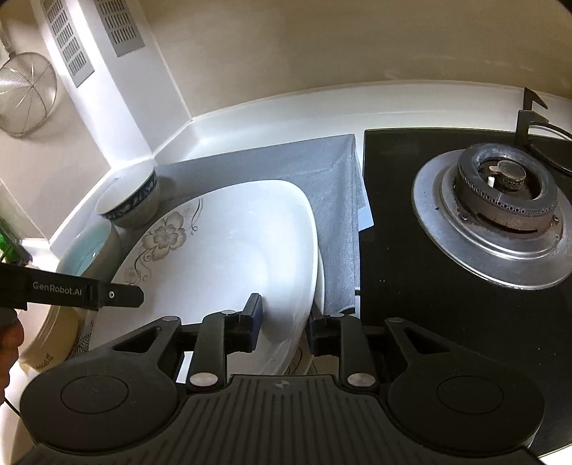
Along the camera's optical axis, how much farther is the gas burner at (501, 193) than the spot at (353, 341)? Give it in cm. 9.3
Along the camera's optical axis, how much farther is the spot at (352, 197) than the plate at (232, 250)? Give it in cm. 5.2
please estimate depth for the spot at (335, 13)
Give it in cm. 31.0
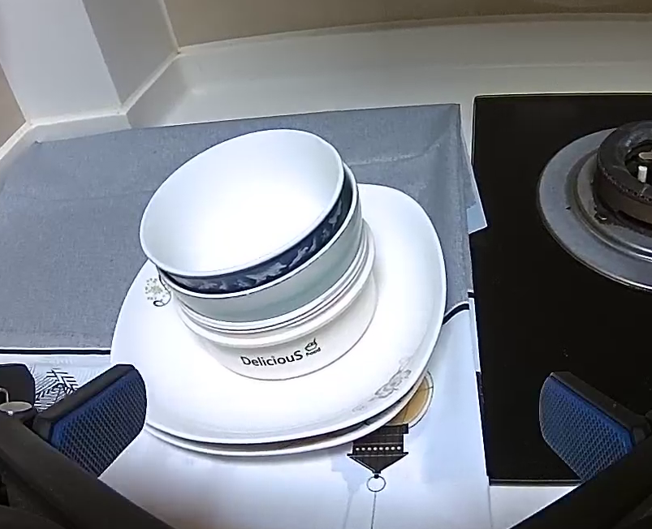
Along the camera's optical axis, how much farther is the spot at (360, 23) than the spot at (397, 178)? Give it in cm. 15.3
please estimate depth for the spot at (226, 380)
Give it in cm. 36.0
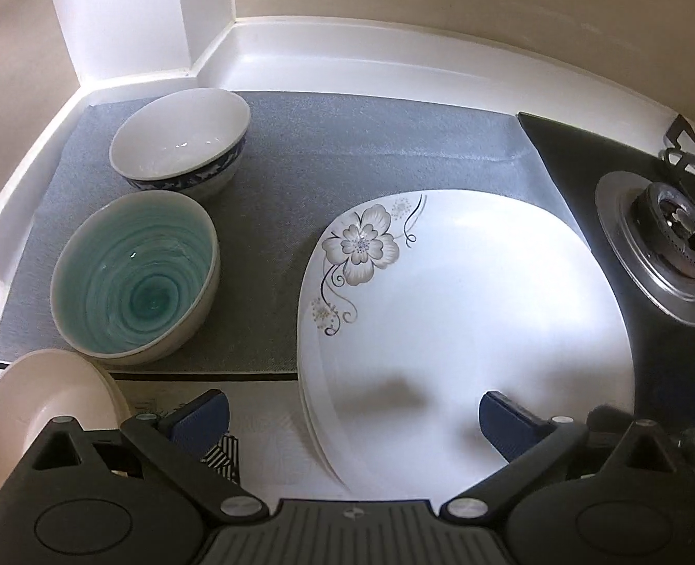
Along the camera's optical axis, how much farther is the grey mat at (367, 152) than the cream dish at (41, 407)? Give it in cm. 15.3
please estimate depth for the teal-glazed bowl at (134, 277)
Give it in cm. 25.4
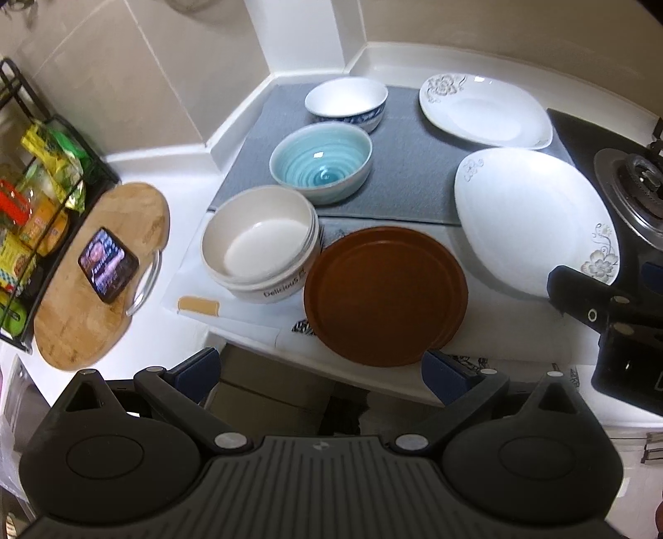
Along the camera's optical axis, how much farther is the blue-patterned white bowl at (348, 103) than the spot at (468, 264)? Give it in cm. 13.2
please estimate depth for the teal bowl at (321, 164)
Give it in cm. 37.9
